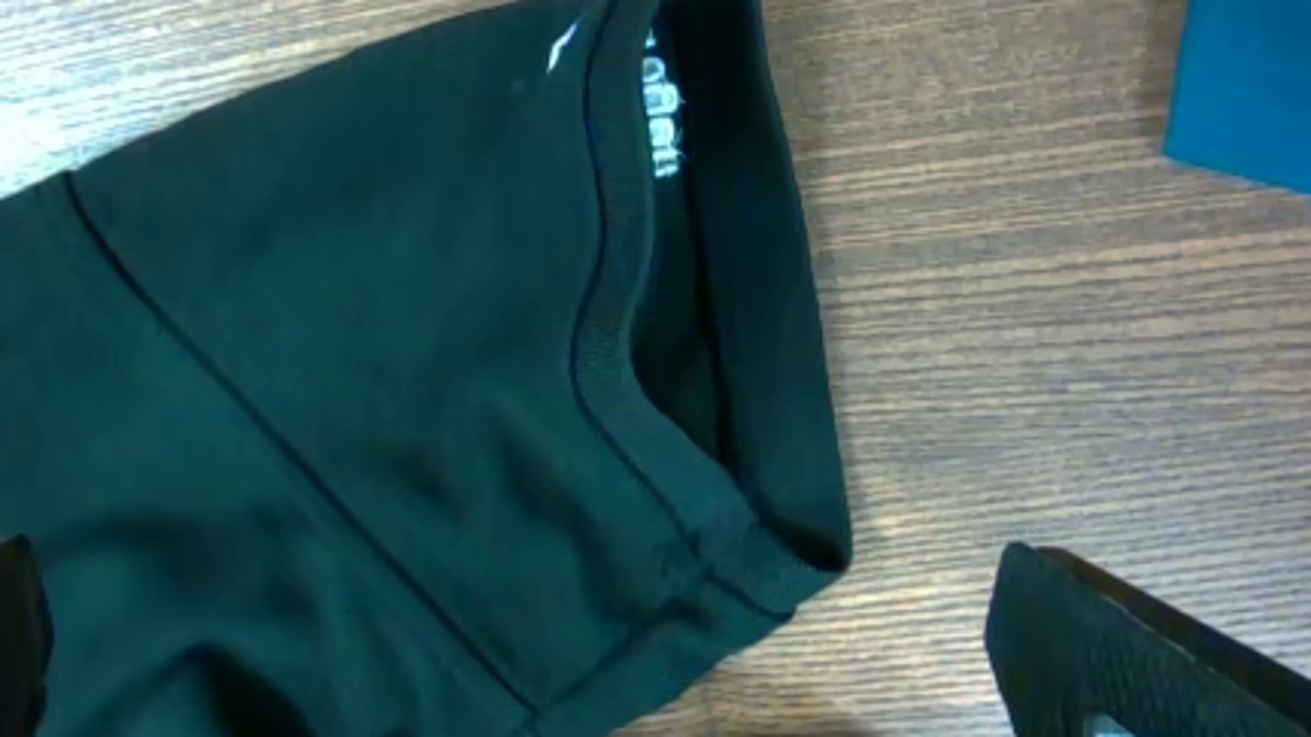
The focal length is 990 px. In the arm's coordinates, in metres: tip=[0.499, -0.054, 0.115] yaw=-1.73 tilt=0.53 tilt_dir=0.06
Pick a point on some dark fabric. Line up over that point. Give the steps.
Dark fabric: at (250, 365)
Where the gripper would land: (611, 435)
Error right in the picture ~ -0.082 m
Error up in the picture ~ 0.014 m
Picture right, in the arm's axes = (cos(yaw), sin(yaw)) = (cos(-1.73), sin(-1.73)) = (-0.159, -0.987)
Picture up, in the arm's axes = (-sin(yaw), cos(yaw)) = (0.987, -0.159)
Move = error right * picture right + error up * picture up = -0.082 * (-0.159, -0.987) + 0.014 * (0.987, -0.159) = (0.027, 0.079) m
Goal = tip + move = (0.499, -0.054) + (0.027, 0.079) = (0.526, 0.025) m
Length of the move = sqrt(0.027**2 + 0.079**2) = 0.083 m
Already lined up (within 0.02 m)? 0.083 >= 0.02, so no
